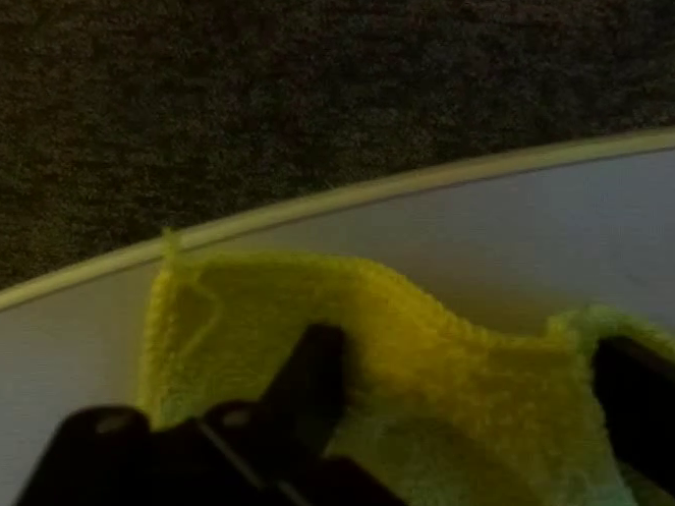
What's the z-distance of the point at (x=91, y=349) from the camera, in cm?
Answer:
approximately 16 centimetres
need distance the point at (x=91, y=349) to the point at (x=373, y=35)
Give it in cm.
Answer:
approximately 81 centimetres
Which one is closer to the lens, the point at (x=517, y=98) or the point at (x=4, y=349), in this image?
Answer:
the point at (x=4, y=349)
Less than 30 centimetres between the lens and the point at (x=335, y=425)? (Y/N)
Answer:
Y
